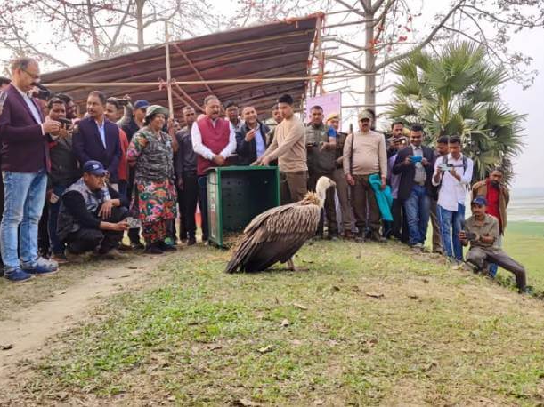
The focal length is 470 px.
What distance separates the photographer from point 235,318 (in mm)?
3188

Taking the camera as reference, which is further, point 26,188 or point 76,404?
point 26,188

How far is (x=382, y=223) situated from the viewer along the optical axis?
8179 mm

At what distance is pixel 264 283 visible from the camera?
4258 mm

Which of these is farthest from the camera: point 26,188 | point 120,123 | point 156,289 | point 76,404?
point 120,123

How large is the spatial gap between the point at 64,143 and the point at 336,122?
14.5 feet

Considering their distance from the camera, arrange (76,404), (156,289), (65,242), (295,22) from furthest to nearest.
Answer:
(295,22)
(65,242)
(156,289)
(76,404)

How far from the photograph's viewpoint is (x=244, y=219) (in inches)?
275

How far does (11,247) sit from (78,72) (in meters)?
5.90

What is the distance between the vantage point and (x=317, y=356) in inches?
105

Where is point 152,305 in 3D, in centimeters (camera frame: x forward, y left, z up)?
(353, 90, -77)

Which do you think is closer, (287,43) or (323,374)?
(323,374)

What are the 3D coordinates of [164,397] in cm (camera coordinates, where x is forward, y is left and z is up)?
(220, 51, -92)

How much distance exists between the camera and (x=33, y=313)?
12.2 feet

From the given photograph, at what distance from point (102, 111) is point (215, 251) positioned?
236cm

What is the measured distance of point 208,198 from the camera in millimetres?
6837

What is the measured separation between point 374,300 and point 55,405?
2567 mm

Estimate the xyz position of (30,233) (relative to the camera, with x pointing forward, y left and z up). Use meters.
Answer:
(5.09, 2.66, -0.33)

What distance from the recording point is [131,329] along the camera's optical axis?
9.86ft

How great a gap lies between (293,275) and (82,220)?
2.78 metres

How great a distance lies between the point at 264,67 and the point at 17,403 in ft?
33.0

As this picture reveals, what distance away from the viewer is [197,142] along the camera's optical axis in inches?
269

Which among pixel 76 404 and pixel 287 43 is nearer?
pixel 76 404
